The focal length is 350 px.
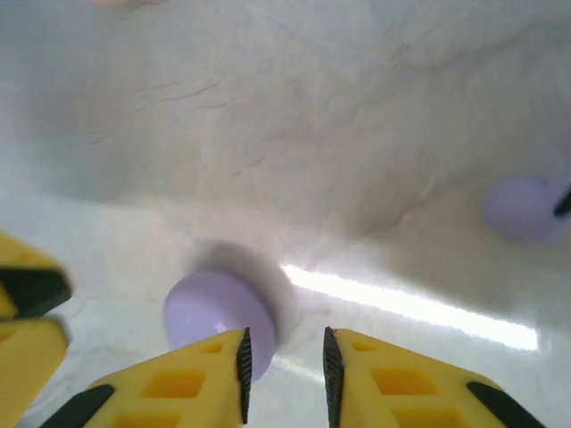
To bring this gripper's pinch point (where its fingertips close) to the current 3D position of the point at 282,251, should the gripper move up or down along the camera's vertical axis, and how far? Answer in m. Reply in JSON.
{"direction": "up", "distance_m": 0.022}

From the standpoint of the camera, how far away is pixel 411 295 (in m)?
0.106

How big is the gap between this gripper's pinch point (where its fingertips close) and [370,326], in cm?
3.8

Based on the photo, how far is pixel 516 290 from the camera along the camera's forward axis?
91 mm

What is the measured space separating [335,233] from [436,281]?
0.108 ft

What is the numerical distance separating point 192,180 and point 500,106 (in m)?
0.103

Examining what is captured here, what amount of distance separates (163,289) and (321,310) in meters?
0.083

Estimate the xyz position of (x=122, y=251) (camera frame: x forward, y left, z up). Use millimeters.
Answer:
(176, 80, -18)

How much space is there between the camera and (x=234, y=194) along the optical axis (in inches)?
5.04

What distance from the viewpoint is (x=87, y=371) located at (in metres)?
0.247

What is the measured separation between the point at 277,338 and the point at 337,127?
8.7 centimetres

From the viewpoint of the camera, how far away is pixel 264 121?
4.42 inches

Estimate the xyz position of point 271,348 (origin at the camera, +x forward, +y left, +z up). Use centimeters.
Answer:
(13.2, 0.4, -5.0)

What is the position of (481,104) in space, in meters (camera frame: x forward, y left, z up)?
(0.082, -0.047, 0.026)

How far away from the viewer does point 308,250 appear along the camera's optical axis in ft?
0.393

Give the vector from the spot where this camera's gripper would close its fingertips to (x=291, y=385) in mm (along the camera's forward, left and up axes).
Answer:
(53, -3, -36)

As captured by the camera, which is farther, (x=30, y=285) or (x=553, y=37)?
(x=30, y=285)

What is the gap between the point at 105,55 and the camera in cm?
13.8

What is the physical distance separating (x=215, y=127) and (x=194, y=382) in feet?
0.275

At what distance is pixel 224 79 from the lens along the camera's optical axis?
0.115m

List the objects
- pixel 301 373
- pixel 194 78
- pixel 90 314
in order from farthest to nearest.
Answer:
1. pixel 90 314
2. pixel 301 373
3. pixel 194 78

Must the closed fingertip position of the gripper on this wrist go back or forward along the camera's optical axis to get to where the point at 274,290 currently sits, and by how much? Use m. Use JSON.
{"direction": "forward", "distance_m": 0.040}

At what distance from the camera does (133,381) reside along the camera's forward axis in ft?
0.210

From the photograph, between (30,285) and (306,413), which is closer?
(30,285)

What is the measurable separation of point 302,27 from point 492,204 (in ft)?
0.223

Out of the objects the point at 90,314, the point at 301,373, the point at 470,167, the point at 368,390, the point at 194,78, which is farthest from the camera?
the point at 90,314

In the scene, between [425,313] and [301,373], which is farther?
[301,373]
